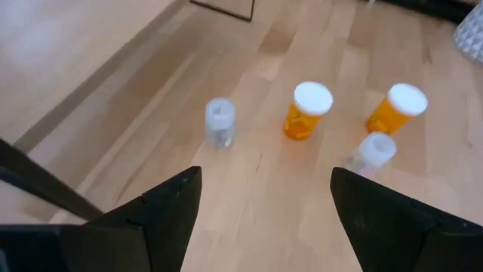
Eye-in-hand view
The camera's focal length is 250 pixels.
**For 'the gripper does not have the cap near (312, 95) on its ___ side' to be inaccurate in the camera view, which word goes in the blank, left or right?
1: right
2: left**
1

**Which side of the frame should the arm head for if it wants to touch the white bottle near (374, 152): right or left?
1: right
2: left**
1

